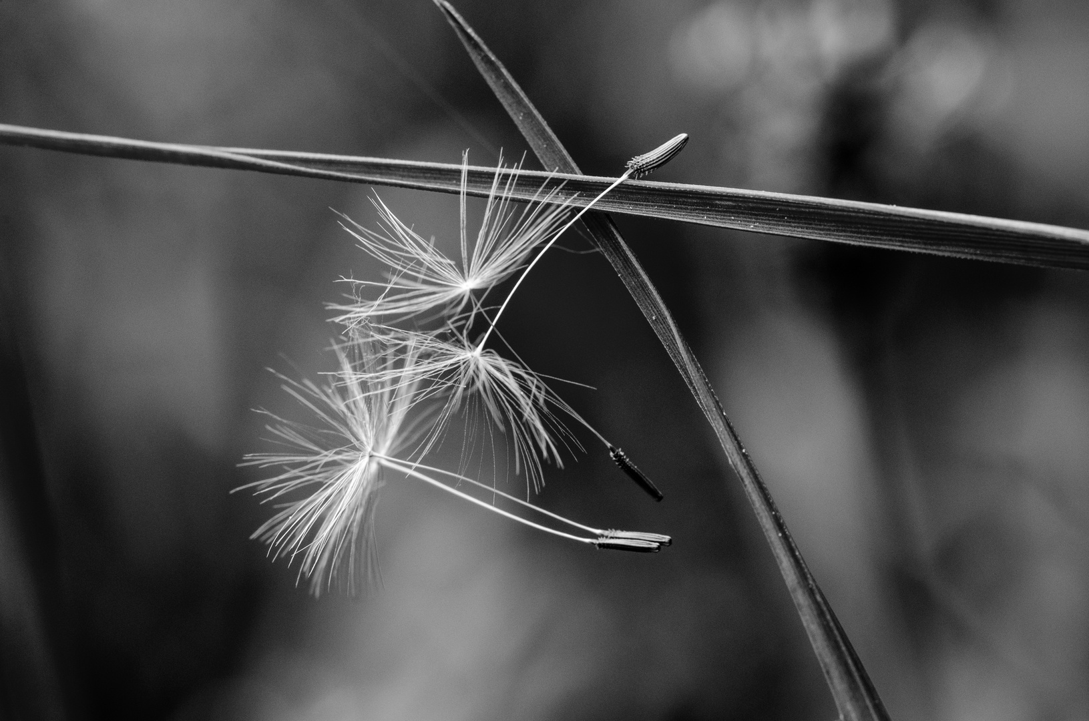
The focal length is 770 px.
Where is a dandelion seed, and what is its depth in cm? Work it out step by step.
Position in the image: (362, 464)
Opposite edges: (252, 454), (666, 539)
Apparent span = √((666 - 252)² + (539 - 454)²) = 423 px
Actual span ≈ 2.1 cm
Distance = focal length · actual span / apparent span = 770 · 2.1 / 423 = 3.8 cm
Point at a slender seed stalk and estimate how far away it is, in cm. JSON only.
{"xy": [543, 251], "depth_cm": 3.1}
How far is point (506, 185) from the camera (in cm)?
3.2
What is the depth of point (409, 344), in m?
0.035
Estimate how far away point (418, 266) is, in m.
0.037
